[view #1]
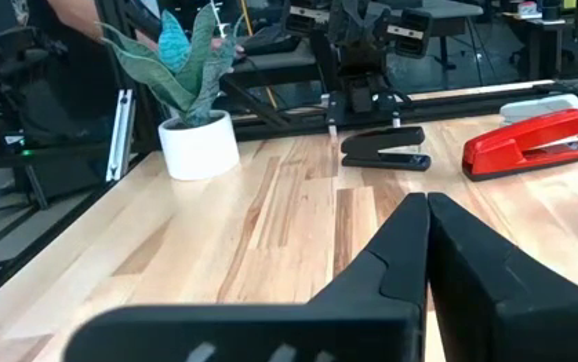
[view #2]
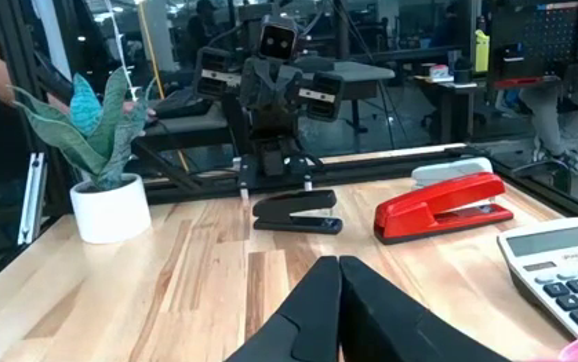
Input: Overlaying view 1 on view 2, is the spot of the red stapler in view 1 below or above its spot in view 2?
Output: above
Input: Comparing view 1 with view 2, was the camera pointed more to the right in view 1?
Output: no
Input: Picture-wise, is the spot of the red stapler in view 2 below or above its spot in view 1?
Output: below
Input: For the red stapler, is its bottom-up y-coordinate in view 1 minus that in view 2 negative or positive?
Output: positive
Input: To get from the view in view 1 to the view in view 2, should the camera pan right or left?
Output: right
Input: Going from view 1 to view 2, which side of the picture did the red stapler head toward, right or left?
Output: left
